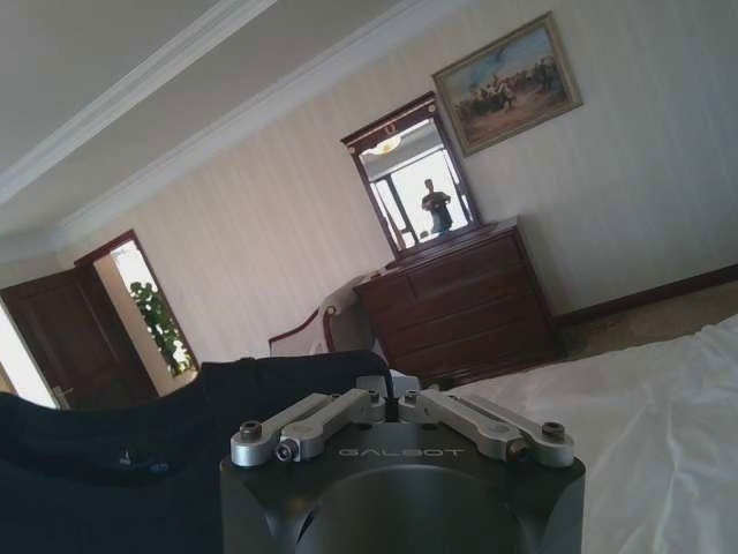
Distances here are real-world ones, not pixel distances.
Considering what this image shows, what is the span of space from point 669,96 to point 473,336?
5.974ft

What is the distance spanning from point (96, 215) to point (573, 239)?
4.159 m

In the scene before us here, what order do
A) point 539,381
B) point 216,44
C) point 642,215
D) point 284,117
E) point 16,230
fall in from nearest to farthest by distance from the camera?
point 539,381 → point 216,44 → point 642,215 → point 284,117 → point 16,230

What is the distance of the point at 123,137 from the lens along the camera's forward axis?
3085 mm

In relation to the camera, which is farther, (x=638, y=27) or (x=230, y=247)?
(x=230, y=247)

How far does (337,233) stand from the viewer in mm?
3515

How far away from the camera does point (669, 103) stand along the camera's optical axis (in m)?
2.618

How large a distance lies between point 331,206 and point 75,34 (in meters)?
1.863

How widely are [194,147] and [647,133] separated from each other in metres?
3.287

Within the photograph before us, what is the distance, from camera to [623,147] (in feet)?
9.029

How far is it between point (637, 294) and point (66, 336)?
4767 millimetres

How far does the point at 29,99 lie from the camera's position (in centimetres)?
239.7

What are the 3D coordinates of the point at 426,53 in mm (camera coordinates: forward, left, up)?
(2978, -418, 1510)

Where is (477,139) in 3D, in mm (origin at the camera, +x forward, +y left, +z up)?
(3010, -768, 950)

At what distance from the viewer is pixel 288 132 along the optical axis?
11.256ft

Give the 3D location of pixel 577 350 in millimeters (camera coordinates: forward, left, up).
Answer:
(2735, -1303, -421)

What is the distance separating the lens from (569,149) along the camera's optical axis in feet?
9.361

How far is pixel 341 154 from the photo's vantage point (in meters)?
3.338

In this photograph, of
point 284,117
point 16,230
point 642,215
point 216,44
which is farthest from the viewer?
point 16,230

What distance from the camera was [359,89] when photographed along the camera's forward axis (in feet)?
10.421

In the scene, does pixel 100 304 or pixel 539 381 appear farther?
pixel 100 304

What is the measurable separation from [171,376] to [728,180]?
16.798 feet

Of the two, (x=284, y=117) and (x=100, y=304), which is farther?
(x=100, y=304)
